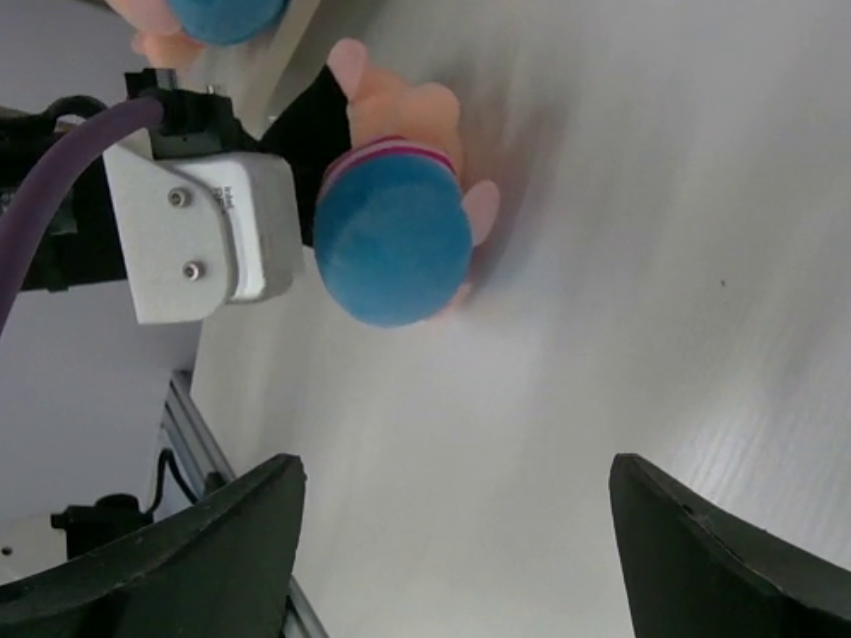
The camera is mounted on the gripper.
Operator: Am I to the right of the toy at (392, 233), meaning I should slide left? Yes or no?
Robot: yes
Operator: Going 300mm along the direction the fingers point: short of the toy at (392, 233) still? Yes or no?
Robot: no
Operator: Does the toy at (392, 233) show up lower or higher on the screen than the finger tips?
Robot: higher
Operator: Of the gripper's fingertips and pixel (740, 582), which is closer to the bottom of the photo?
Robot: pixel (740, 582)
